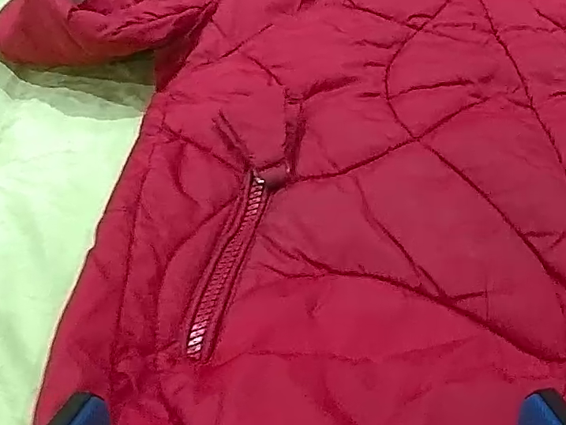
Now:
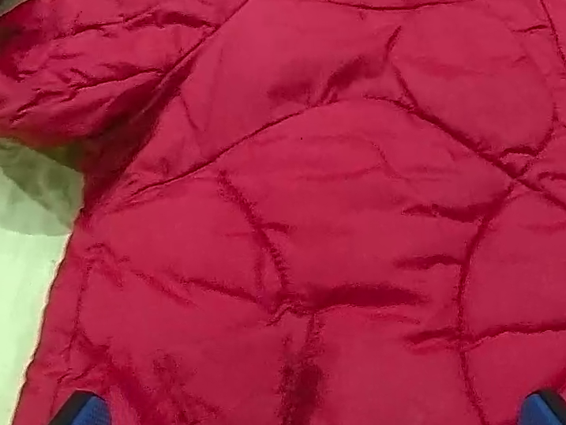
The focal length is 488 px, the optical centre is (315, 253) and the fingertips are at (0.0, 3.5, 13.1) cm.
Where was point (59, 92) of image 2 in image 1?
[139, 21]
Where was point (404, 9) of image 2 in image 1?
out of view
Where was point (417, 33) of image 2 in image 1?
out of view
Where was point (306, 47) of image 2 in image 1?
out of view
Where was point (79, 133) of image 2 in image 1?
[157, 39]
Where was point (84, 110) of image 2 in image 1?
[158, 26]
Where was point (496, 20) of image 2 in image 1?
out of view
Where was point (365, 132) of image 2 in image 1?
[325, 20]
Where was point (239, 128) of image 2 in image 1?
[251, 30]
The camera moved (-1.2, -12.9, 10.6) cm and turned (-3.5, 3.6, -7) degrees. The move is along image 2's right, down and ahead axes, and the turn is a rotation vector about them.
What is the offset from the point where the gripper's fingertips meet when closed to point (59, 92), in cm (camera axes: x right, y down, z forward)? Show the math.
Match in image 1: (139, 21)
Lens distortion: too large to triangulate
Estimated depth ≈ 17.9 cm
Right of the camera ≈ -10.9 cm
Down from the camera ≈ -6.9 cm
Offset = (right, down, depth) - fingertips = (-10.9, -6.9, 17.9) - (0.0, 3.5, 13.1) = (-10.9, -10.4, 4.8) cm
Between the fingers? no
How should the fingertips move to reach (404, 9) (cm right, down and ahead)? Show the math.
Match in image 1: out of view, so can't triangulate
Estimated depth ≈ 22.6 cm
Right of the camera ≈ 4.6 cm
Down from the camera ≈ -12.6 cm
Offset = (right, down, depth) - fingertips = (4.6, -12.6, 22.6) - (0.0, 3.5, 13.1) = (4.6, -16.1, 9.5) cm
Between the fingers? no
